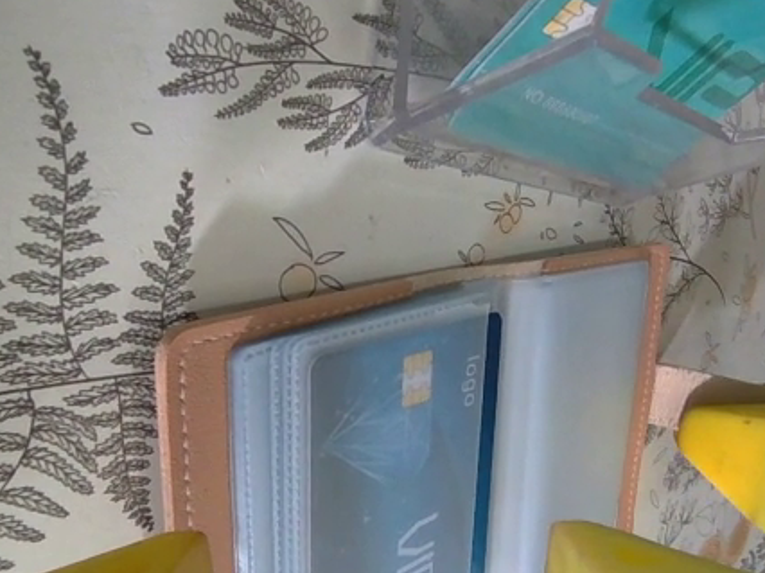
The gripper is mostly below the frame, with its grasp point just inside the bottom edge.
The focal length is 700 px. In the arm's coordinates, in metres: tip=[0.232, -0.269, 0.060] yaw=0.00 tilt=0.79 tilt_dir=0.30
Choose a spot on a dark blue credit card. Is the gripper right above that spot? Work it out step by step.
Dark blue credit card: pixel (394, 397)
Where the gripper would land: (223, 466)
Gap right in the picture ≈ 0.035 m
Gap up in the picture ≈ 0.005 m
Picture right, in the arm's axes = (cos(yaw), sin(yaw)) = (cos(0.00), sin(0.00)) = (1.000, 0.000)
Picture up, in the arm's axes = (-sin(yaw), cos(yaw)) = (0.000, 1.000)
Move = gap right × picture right + gap up × picture up = 0.035 × (1.000, 0.000) + 0.005 × (0.000, 1.000) = (0.035, 0.005) m
New position = tip + move = (0.232, -0.269) + (0.035, 0.005) = (0.267, -0.264) m
Length of the move = √(0.035² + 0.005²) = 0.035 m
Lined up (within 0.02 m)? 0.035 ≥ 0.02, so no
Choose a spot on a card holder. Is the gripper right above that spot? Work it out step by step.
Card holder: pixel (573, 466)
Where the gripper would land: (223, 466)
Gap right in the picture ≈ 0.106 m
Gap up in the picture ≈ -0.036 m
Picture right, in the arm's axes = (cos(yaw), sin(yaw)) = (cos(0.00), sin(0.00)) = (1.000, 0.000)
Picture up, in the arm's axes = (-sin(yaw), cos(yaw)) = (0.000, 1.000)
Move = gap right × picture right + gap up × picture up = 0.106 × (1.000, 0.000) + (-0.036) × (0.000, 1.000) = (0.106, -0.036) m
New position = tip + move = (0.232, -0.269) + (0.106, -0.036) = (0.338, -0.305) m
Length of the move = √(0.106² + (-0.036)²) = 0.112 m
Lined up (within 0.02 m)? 0.112 ≥ 0.02, so no
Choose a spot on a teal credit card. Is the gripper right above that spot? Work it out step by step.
Teal credit card: pixel (703, 2)
Where the gripper would land: (223, 466)
Gap right in the picture ≈ 0.092 m
Gap up in the picture ≈ 0.080 m
Picture right, in the arm's axes = (cos(yaw), sin(yaw)) = (cos(0.00), sin(0.00)) = (1.000, 0.000)
Picture up, in the arm's axes = (-sin(yaw), cos(yaw)) = (0.000, 1.000)
Move = gap right × picture right + gap up × picture up = 0.092 × (1.000, 0.000) + 0.080 × (0.000, 1.000) = (0.092, 0.080) m
New position = tip + move = (0.232, -0.269) + (0.092, 0.080) = (0.324, -0.189) m
Length of the move = √(0.092² + 0.080²) = 0.122 m
Lined up (within 0.02 m)? 0.122 ≥ 0.02, so no
